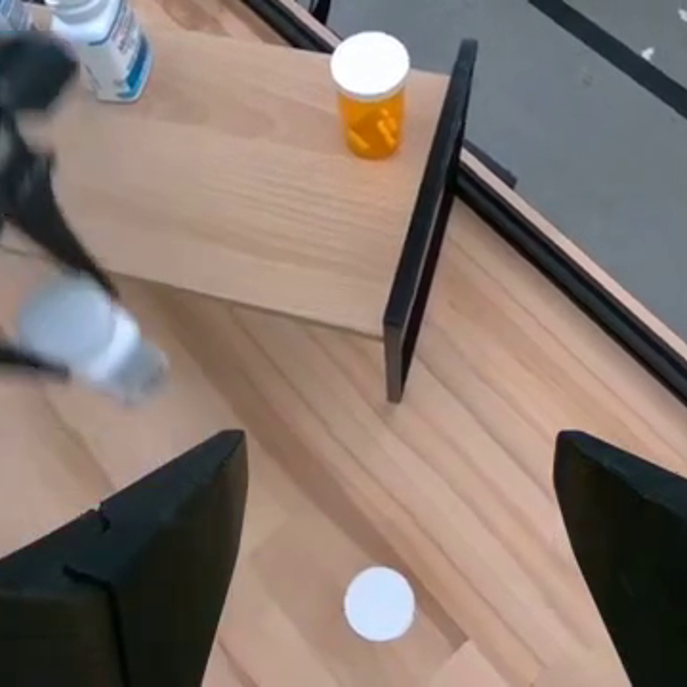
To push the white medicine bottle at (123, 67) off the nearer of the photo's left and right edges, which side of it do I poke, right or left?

right

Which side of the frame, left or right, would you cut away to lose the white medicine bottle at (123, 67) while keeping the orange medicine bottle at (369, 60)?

left

